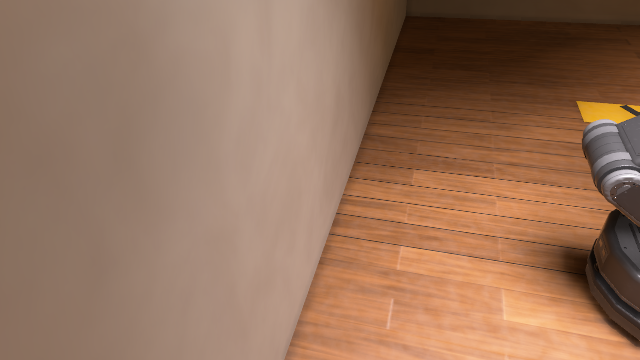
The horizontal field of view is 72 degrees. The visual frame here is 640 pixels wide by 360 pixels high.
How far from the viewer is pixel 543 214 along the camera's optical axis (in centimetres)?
185.3

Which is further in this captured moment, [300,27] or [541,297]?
[541,297]

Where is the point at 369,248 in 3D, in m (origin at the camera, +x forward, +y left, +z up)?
(1.746, -0.196, -0.271)

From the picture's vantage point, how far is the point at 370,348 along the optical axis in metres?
1.41

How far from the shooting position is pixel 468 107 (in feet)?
8.50

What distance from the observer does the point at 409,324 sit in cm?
146.9

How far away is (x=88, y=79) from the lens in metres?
0.47

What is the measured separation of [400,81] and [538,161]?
107.9 centimetres

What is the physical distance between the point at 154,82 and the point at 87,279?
0.26 metres

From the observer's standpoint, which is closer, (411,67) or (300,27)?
(300,27)

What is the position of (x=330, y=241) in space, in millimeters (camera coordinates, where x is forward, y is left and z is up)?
(1785, -43, -249)

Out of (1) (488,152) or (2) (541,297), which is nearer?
(2) (541,297)

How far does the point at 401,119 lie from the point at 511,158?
636mm

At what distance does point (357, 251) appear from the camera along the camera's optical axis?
1736mm

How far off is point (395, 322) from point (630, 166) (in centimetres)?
82.3

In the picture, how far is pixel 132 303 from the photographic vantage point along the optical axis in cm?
59.2

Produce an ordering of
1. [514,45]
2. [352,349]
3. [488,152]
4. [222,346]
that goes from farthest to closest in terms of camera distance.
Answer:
[514,45], [488,152], [352,349], [222,346]

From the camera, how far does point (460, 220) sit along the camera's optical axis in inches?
72.73

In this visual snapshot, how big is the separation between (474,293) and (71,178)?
1.42 metres

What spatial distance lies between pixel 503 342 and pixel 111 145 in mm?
1336

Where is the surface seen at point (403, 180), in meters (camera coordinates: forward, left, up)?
(2.076, -0.393, -0.002)

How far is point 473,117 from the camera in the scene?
2.50 metres

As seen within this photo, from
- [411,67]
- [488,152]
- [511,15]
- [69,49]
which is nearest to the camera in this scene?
[69,49]
